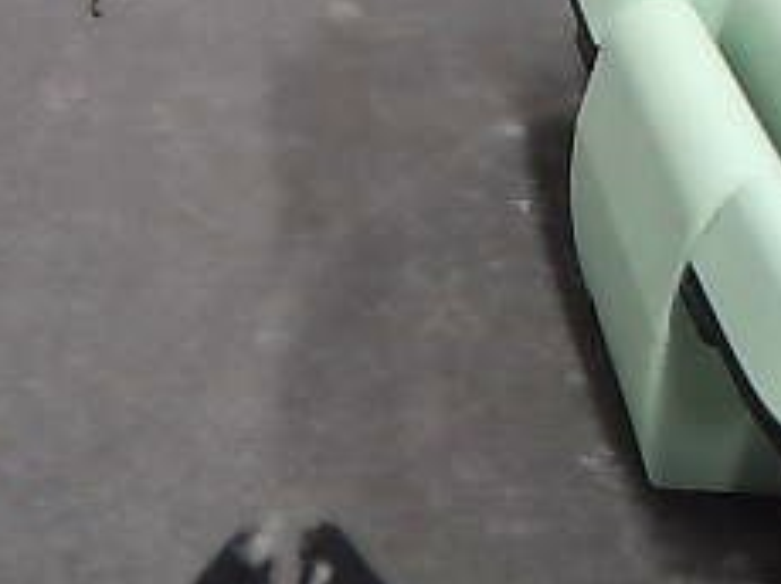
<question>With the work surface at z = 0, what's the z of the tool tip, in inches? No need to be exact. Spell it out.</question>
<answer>four inches</answer>
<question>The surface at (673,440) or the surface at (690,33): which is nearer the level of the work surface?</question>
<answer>the surface at (673,440)</answer>
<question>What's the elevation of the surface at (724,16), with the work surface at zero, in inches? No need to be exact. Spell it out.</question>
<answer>three inches</answer>
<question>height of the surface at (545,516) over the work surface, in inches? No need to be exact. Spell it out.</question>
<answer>zero inches</answer>
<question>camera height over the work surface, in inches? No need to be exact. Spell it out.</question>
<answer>eight inches</answer>
